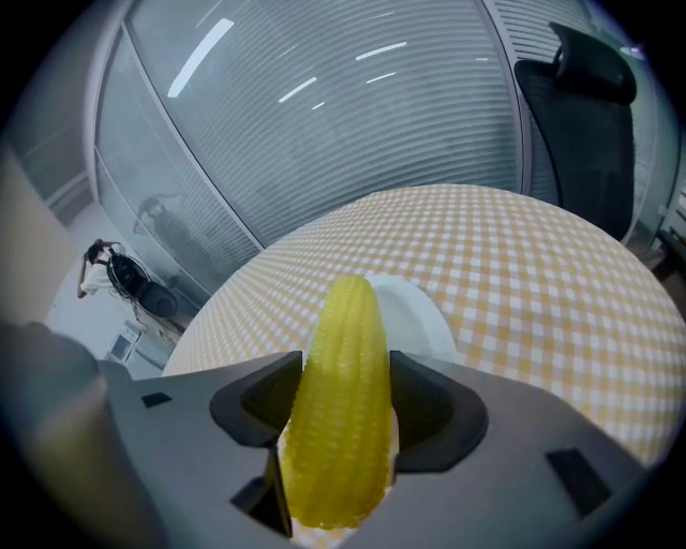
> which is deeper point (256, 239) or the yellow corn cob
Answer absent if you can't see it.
point (256, 239)
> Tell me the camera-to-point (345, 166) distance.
424 mm
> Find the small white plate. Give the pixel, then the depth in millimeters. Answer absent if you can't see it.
(426, 314), 119 mm
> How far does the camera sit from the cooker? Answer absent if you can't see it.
absent
